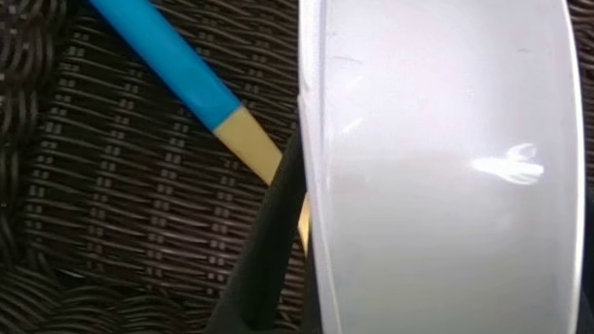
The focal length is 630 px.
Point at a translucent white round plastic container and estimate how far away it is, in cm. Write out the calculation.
Location: (441, 98)
Edges: (311, 196), (583, 196)
Apparent span = 583 − 311 = 272 px
Actual span ≈ 3.4 cm
Depth = focal length × actual span ÷ apparent span = 630 × 3.4 ÷ 272 = 7.9 cm
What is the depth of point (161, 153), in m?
0.24
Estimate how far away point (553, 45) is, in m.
0.09
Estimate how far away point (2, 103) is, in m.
0.21
